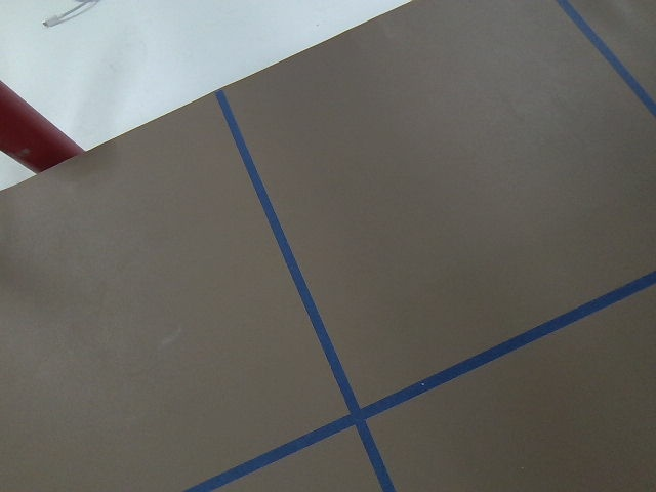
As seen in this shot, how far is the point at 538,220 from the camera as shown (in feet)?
1.530

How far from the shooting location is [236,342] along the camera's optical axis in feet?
1.544

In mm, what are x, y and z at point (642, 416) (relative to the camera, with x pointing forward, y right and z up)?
(401, 266, -143)

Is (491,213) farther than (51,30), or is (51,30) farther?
(51,30)

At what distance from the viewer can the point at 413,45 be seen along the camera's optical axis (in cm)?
55.0

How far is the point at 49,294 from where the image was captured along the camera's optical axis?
51.5 centimetres

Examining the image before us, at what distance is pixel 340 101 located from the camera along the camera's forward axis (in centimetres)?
53.9

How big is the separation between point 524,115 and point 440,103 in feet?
0.291

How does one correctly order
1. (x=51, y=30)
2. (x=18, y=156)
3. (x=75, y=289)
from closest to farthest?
(x=75, y=289) < (x=18, y=156) < (x=51, y=30)

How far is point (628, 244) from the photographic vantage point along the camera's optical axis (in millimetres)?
448

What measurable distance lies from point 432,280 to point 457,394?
107 millimetres

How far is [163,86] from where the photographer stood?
671 mm

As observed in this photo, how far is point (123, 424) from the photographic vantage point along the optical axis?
1.512 ft

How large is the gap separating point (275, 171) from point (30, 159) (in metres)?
0.302

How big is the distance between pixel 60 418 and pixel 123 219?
21.3 centimetres

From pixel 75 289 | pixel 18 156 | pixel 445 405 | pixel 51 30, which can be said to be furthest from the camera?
pixel 51 30

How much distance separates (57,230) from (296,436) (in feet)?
1.156

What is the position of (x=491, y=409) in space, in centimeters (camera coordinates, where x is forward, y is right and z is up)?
(41.9, 14.4, -14.2)

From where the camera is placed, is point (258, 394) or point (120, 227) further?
point (120, 227)

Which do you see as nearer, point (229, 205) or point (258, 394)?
point (258, 394)

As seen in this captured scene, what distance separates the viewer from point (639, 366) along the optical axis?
41.3 cm

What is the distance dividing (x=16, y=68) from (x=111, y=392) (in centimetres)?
54.8

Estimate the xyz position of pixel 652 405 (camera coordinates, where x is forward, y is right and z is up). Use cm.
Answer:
(40.2, 27.6, -13.4)
